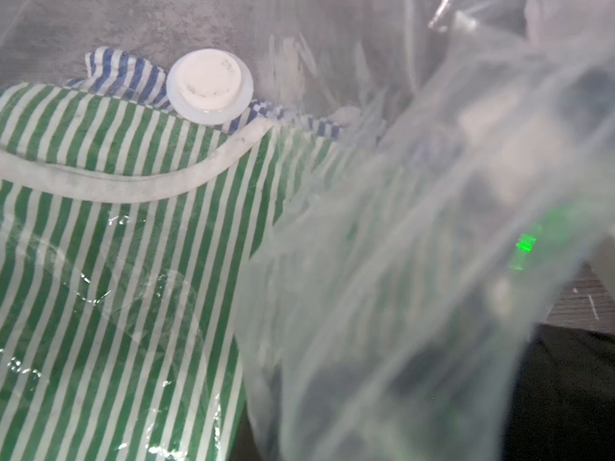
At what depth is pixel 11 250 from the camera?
0.424 ft

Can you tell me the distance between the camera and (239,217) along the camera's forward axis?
0.144 m

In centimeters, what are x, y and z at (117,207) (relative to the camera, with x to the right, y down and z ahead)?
(-10.0, -1.1, 14.3)

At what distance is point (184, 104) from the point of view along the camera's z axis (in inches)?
6.93

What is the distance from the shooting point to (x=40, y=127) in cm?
15.2

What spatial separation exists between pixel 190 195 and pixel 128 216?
0.110 feet

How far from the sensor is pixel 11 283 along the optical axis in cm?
12.8

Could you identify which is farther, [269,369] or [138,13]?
[138,13]

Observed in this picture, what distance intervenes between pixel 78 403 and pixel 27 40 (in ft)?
0.735

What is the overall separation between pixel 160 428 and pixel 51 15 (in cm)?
26.7

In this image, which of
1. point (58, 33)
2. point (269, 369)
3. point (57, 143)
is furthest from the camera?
point (58, 33)

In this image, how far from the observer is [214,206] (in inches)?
5.94

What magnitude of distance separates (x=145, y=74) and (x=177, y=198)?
3.80 inches

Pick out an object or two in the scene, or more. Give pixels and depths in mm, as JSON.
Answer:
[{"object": "blue-and-white striped garment", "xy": [117, 72], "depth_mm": 183}]

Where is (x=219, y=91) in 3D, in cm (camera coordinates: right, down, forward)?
(-5.6, -8.2, 18.1)

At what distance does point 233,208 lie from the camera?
5.76 inches

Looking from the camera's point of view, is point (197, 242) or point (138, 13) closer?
point (197, 242)

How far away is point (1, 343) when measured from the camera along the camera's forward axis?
123 millimetres
